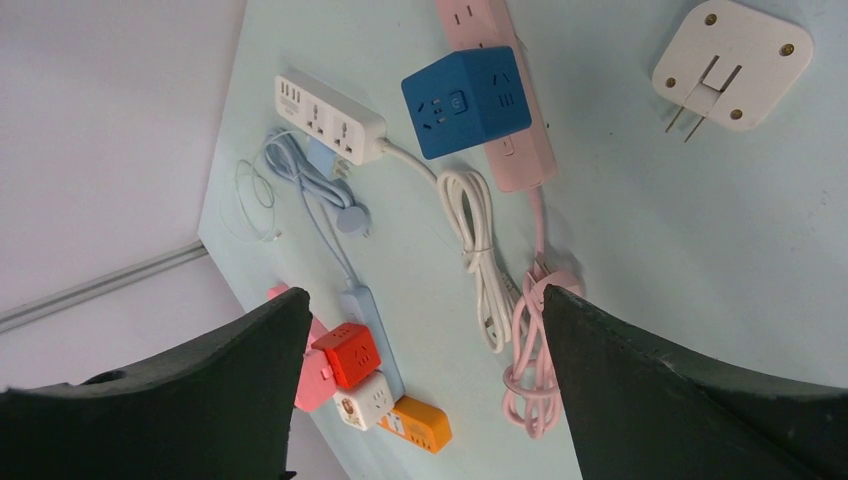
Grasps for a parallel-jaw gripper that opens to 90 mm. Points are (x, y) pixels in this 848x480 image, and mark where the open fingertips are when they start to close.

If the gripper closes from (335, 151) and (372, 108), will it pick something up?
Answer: No

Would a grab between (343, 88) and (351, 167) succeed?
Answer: Yes

